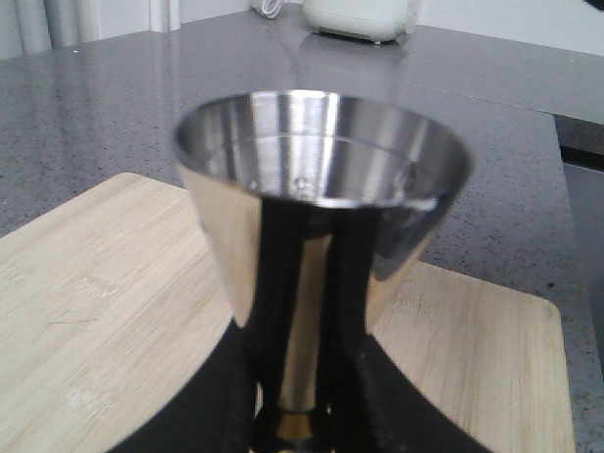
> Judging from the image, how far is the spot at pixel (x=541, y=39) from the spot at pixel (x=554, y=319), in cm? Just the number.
97.9
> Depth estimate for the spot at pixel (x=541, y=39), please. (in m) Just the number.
1.031
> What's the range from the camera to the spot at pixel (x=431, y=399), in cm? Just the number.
19.8
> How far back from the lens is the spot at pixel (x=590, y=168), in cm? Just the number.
62.1
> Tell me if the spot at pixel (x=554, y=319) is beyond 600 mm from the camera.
no
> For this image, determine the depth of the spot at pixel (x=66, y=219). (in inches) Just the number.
10.9
